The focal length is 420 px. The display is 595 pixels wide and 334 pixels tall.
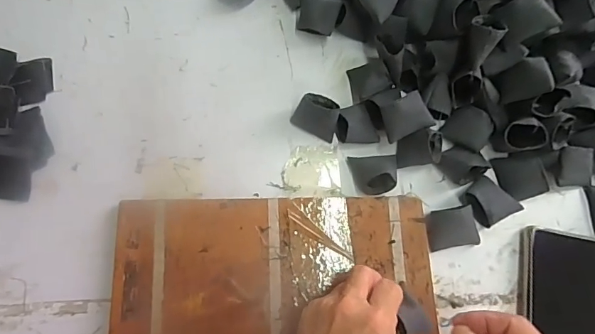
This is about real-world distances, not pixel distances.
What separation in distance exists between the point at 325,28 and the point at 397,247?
22.7 centimetres

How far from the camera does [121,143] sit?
1.302ft

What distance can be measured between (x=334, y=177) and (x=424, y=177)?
0.087 m

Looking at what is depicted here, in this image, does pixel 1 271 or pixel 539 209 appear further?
pixel 539 209

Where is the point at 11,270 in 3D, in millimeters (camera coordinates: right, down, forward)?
(-254, 92, 354)

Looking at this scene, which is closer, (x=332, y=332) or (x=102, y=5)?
(x=332, y=332)

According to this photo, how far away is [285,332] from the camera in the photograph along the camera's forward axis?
0.350 meters

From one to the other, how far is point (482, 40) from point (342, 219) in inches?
7.76

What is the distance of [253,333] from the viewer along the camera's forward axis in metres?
0.348

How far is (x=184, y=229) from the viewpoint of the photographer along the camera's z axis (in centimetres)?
36.7

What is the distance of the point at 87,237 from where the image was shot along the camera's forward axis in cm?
37.1

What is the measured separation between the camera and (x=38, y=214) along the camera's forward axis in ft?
1.225

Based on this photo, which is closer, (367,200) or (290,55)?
(367,200)

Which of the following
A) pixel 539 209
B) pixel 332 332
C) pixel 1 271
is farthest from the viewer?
pixel 539 209

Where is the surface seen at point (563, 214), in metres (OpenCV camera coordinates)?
(0.247, 0.044, 0.419)

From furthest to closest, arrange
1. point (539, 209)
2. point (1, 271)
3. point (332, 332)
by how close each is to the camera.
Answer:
point (539, 209) > point (1, 271) > point (332, 332)

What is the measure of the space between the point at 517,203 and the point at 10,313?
18.09 inches

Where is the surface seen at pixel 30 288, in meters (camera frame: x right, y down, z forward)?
(-0.235, 0.106, 0.353)

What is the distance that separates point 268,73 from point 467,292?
27.8cm

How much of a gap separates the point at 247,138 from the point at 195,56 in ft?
0.353

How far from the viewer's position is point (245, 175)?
39.8cm

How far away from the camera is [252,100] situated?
0.422 meters

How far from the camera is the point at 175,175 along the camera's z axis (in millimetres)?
393
